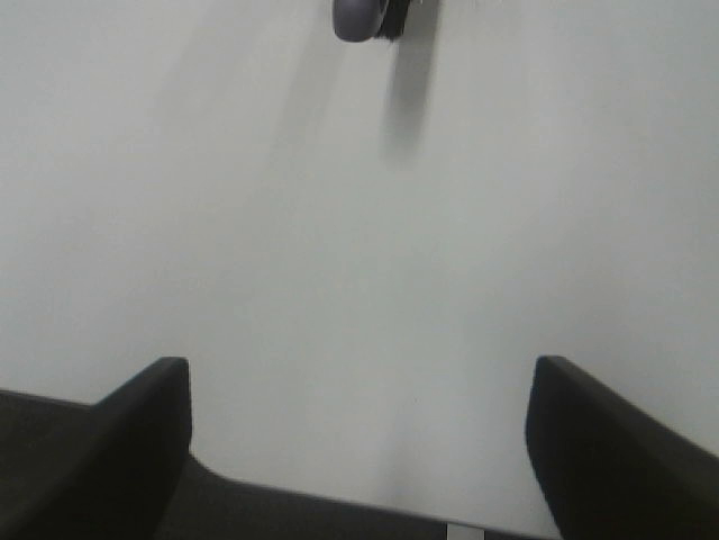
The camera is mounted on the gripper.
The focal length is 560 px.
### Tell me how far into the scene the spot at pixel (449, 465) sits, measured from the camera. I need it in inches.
around 12.2 in

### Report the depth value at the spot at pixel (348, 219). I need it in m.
around 0.384 m

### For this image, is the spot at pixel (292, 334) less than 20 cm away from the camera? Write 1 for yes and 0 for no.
0

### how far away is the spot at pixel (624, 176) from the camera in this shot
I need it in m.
around 0.413 m

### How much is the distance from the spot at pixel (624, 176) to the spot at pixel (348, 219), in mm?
around 205 mm

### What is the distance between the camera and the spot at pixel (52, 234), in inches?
around 14.5 in

